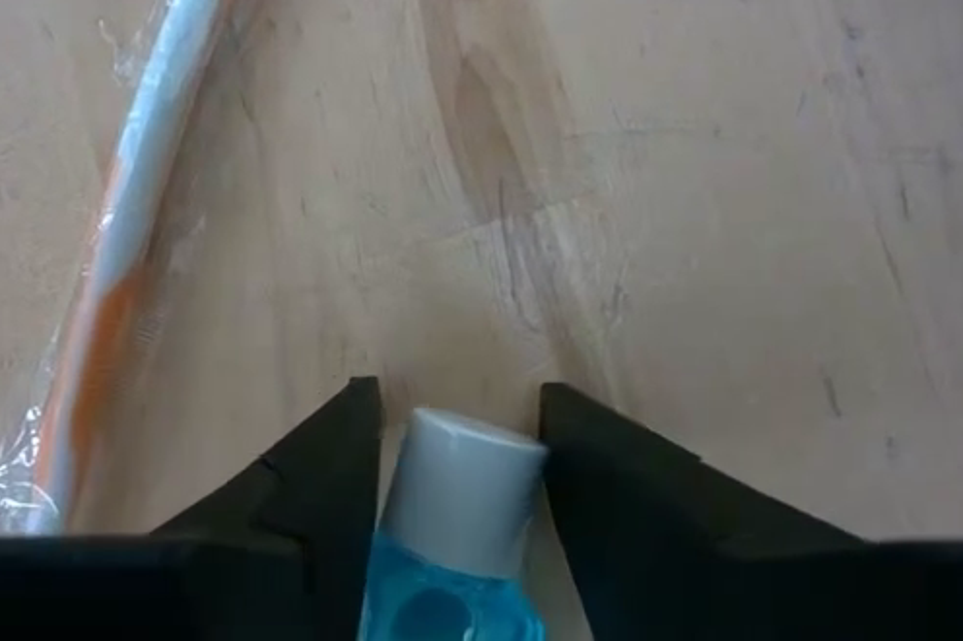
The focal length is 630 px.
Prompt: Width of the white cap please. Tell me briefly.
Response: 2.1cm wide.

